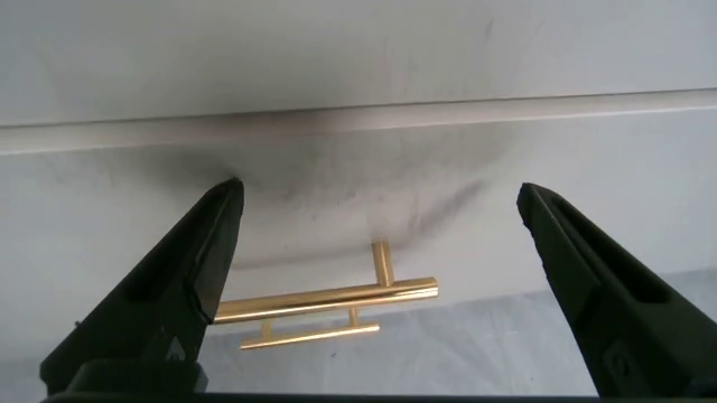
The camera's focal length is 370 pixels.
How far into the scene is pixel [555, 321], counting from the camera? It's about 65.9 cm away.
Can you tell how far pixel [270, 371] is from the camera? Its depth is about 60.1 cm.
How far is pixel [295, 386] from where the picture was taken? The depth is 57.8 cm.
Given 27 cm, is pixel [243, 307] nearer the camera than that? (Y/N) Y
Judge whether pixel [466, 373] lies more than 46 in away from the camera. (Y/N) N
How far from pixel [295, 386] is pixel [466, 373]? Around 28.2 cm.
